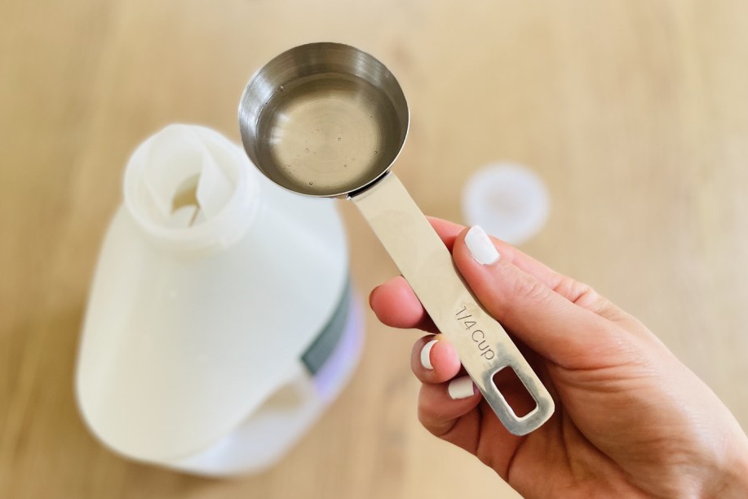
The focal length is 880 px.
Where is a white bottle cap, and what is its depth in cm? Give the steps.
Location: (506, 202)
Edges: (466, 184), (547, 218)
Size in the image = sqrt((547 - 466)**2 + (218 - 184)**2) = 88 px
True size ~ 4.6 cm
Depth = focal length * true size / size in the image = 880 * 4.6 / 88 = 46.0 cm
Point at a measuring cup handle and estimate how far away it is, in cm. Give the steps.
Location: (450, 300)
Edges: (373, 187), (537, 425)
Size in the image = sqrt((537 - 373)**2 + (425 - 187)**2) = 289 px
True size ~ 9.7 cm
Depth = focal length * true size / size in the image = 880 * 9.7 / 289 = 29.5 cm
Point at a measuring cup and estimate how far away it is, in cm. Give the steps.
Location: (351, 160)
Edges: (278, 56), (538, 424)
Size in the image = sqrt((538 - 278)**2 + (424 - 56)**2) = 451 px
True size ~ 15.7 cm
Depth = focal length * true size / size in the image = 880 * 15.7 / 451 = 30.6 cm
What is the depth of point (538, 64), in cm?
48.8
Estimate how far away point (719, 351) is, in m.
0.444
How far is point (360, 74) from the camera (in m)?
0.318
